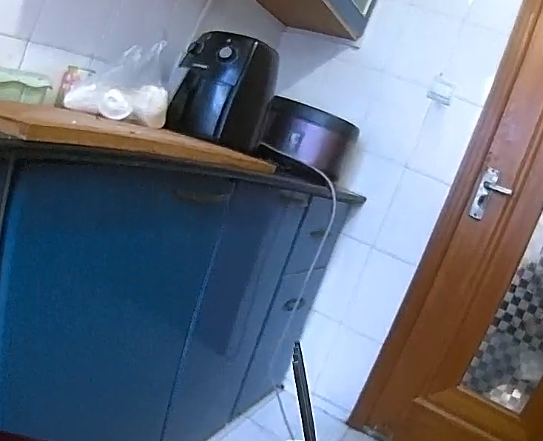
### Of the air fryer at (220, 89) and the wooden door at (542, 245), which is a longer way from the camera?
The wooden door is further away.

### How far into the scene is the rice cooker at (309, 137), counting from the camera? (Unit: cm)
134 cm.

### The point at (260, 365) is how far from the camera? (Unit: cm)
Looks like 137 cm.

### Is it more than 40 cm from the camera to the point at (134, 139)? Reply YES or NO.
YES

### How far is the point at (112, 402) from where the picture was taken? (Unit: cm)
Looks like 74 cm.

